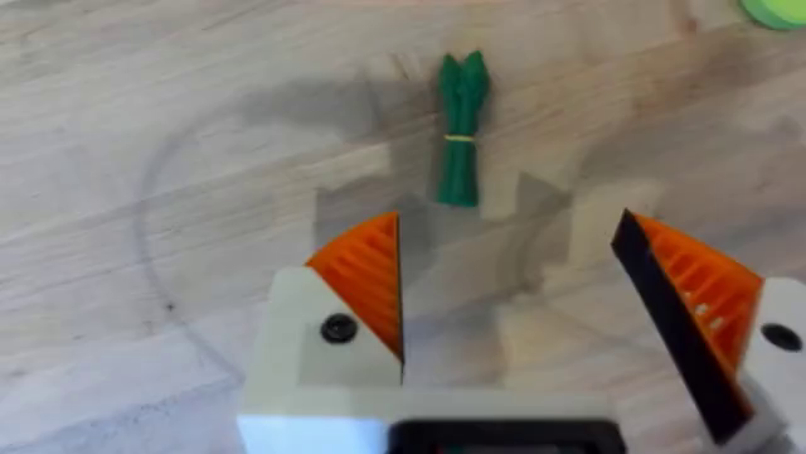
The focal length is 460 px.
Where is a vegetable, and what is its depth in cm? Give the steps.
Position in the image: (460, 129)
Opposite edges: (463, 58), (463, 206)
Span in the image = 206 - 58 = 148 px
True span ≈ 10.3 cm
Distance = focal length × true span / span in the image = 460 × 10.3 / 148 = 32.0 cm
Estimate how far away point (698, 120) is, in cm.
35.7
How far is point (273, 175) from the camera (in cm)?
32.9
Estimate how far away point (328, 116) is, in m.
0.329
